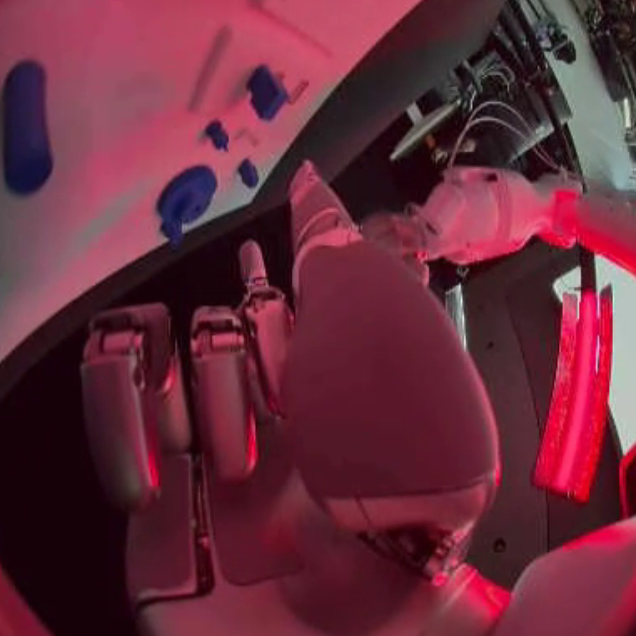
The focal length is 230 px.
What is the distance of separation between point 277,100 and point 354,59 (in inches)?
4.93

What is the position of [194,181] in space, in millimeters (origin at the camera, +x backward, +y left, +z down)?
(-160, 106, -91)

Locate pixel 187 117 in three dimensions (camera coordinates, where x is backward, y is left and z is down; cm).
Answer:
(-10.7, 8.5, -10.1)

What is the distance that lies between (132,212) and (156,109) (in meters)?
0.088

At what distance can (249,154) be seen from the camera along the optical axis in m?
0.211

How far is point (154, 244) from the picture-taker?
8.23 inches

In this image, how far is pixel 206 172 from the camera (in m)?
0.168

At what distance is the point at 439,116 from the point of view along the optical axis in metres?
1.036

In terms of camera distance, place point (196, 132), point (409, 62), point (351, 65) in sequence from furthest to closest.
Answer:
point (409, 62) > point (351, 65) > point (196, 132)

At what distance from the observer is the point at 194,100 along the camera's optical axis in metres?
0.099

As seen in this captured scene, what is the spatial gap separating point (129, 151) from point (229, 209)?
0.223 meters

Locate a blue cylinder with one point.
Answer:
(27, 124)

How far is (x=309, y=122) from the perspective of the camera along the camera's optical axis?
0.239 meters

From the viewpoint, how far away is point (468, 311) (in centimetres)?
229.8

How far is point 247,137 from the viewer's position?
0.594 feet

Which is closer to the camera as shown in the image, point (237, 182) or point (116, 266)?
point (116, 266)

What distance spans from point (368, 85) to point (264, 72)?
207 millimetres
